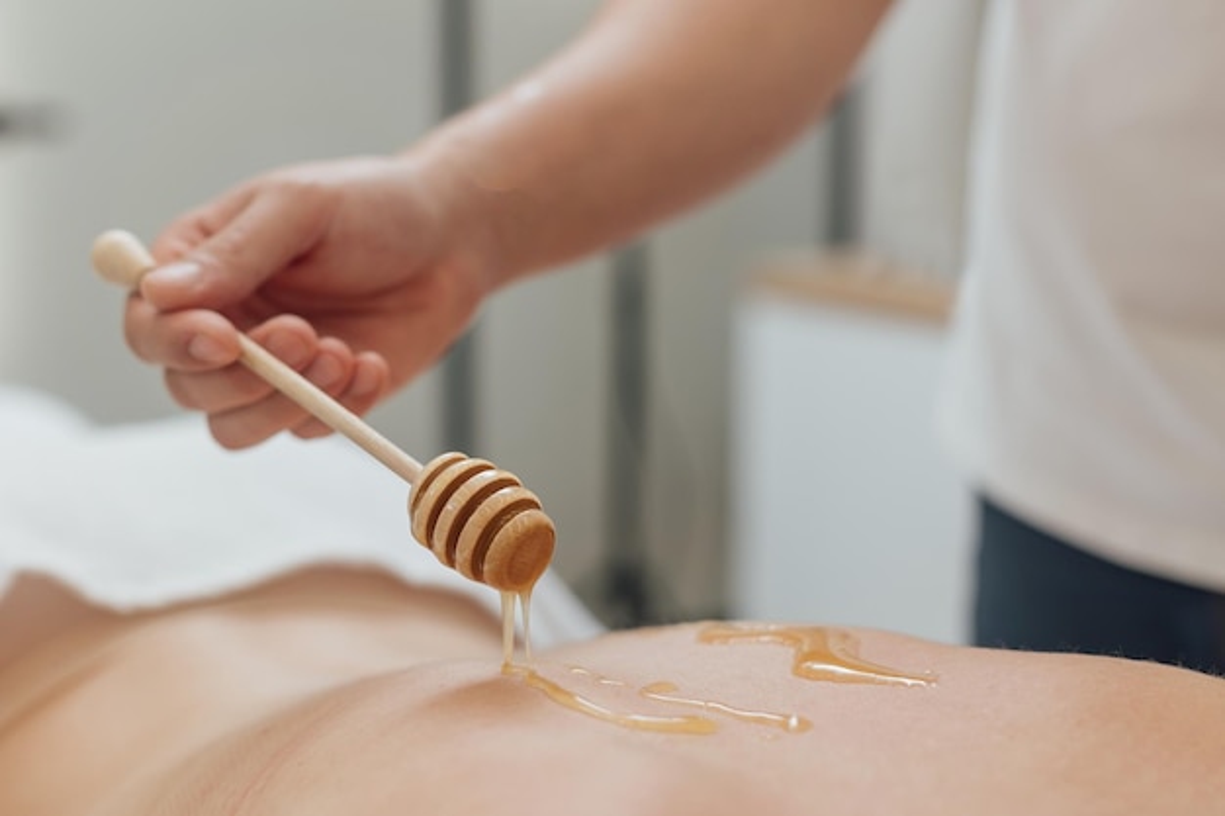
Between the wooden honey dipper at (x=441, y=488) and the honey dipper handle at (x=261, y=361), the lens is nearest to the wooden honey dipper.
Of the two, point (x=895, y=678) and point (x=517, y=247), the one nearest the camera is point (x=895, y=678).
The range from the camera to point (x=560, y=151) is 756mm.
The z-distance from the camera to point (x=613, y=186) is 770mm.
